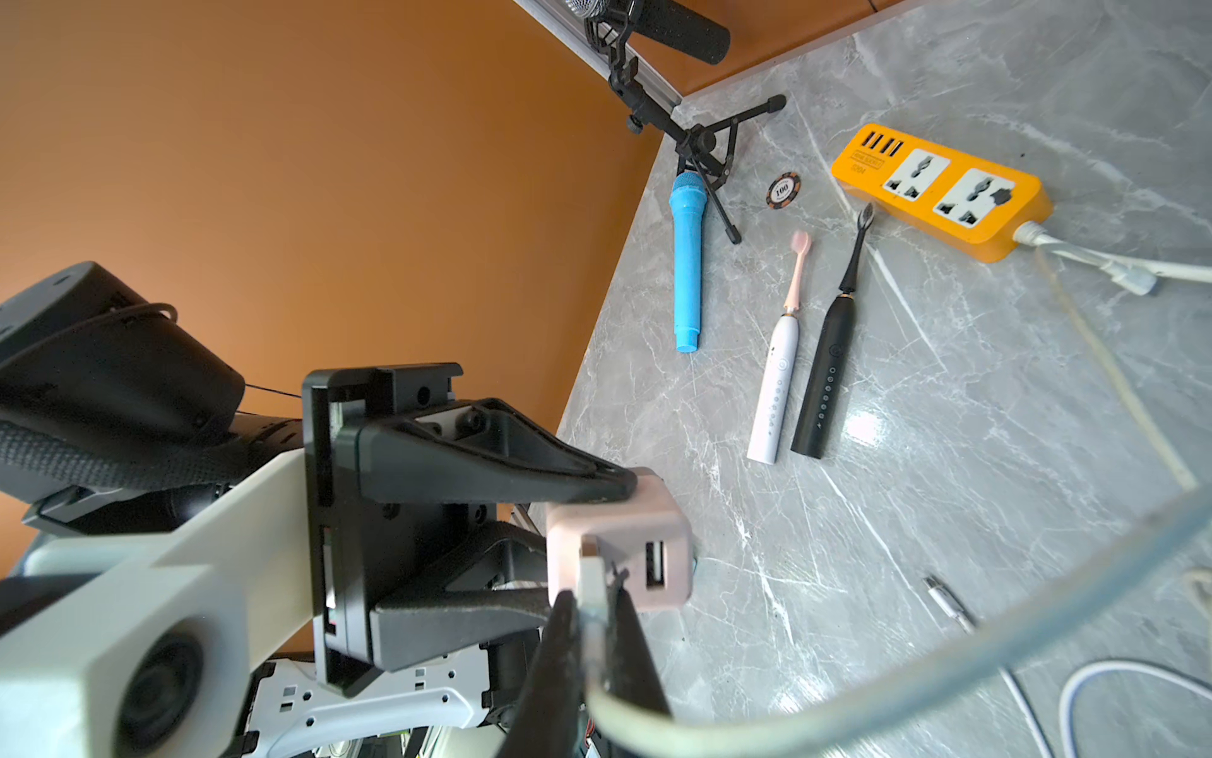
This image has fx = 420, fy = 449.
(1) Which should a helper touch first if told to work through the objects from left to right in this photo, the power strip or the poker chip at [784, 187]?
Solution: the poker chip
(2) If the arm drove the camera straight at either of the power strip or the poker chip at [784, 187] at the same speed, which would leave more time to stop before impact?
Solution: the poker chip
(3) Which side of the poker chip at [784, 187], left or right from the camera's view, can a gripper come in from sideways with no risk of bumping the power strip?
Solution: left
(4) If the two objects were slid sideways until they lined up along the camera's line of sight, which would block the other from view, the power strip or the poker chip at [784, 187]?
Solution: the power strip
